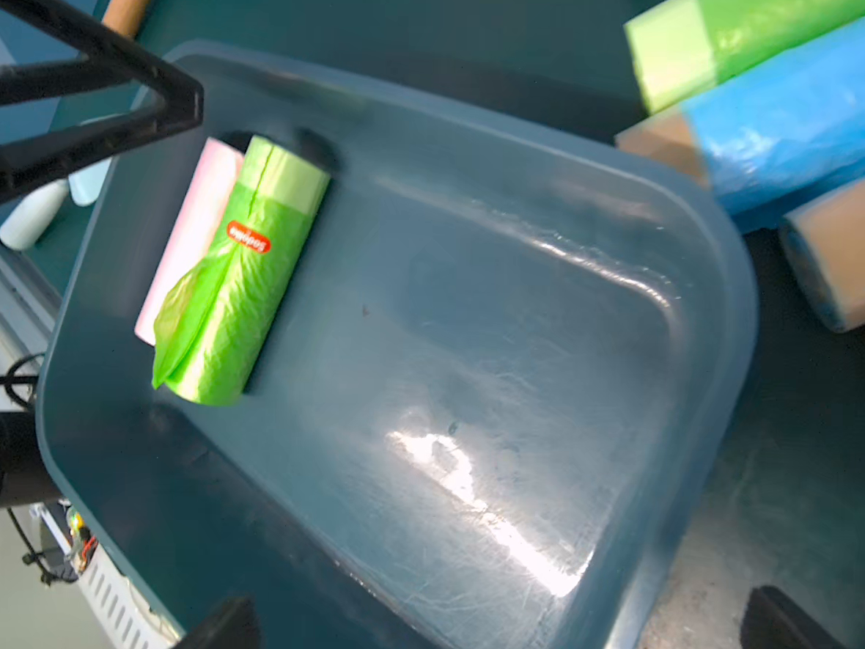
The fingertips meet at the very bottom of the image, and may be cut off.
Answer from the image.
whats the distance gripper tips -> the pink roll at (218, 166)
Approx. 12.1 in.

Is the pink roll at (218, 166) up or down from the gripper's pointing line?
Up.

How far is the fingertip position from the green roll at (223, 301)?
Approx. 9.9 in.

